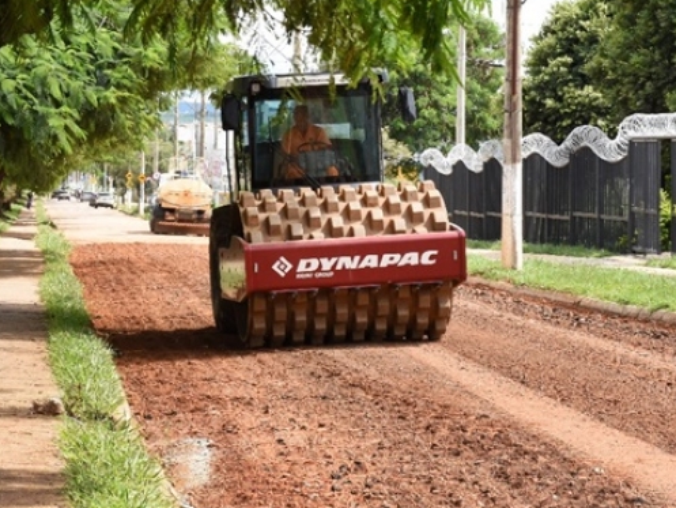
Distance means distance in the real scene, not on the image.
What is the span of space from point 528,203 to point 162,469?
31.8 metres

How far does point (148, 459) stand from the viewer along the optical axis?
9.53 metres

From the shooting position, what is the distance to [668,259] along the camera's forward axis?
3031cm

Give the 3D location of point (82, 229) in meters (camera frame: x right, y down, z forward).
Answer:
(-10.25, -0.98, 65.47)

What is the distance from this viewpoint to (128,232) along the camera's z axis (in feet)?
202

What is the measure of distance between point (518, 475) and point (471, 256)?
23.7 metres

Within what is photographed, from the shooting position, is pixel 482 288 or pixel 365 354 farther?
pixel 482 288

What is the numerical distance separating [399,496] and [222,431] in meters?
2.80

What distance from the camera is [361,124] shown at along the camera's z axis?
692 inches

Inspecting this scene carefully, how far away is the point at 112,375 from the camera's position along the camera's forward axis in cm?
1365

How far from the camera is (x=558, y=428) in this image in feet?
36.7

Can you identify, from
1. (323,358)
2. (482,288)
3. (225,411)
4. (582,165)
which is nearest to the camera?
(225,411)

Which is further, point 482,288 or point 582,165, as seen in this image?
point 582,165

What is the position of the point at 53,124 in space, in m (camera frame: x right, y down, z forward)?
(-4.51, -2.05, 25.91)

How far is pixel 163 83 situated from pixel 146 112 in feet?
6.31

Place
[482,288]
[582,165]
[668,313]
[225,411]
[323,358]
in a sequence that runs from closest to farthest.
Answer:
[225,411], [323,358], [668,313], [482,288], [582,165]

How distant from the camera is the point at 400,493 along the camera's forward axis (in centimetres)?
901

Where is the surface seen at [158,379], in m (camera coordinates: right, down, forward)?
(-1.61, 1.12, 14.69)

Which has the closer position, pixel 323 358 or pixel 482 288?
pixel 323 358

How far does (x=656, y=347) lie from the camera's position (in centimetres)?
1663

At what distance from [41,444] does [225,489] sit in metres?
1.41

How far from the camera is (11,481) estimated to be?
875 cm

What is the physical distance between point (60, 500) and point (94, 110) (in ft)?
71.7
